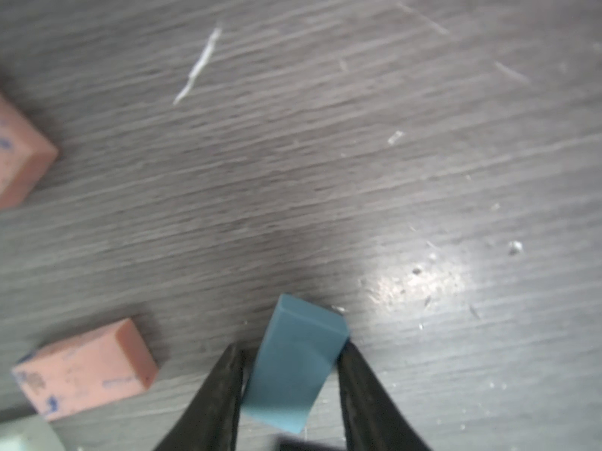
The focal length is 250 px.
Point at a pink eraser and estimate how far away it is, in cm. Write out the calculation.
Location: (95, 368)
Edge pixels: (73, 336), (97, 406)
Size in the image = sqrt((97 - 73)**2 + (406 - 336)**2) = 74 px
Actual size ~ 2.5 cm
Depth = focal length * actual size / size in the image = 250 * 2.5 / 74 = 8.4 cm
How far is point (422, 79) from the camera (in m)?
0.071
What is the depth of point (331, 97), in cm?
7.3
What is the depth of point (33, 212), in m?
0.083
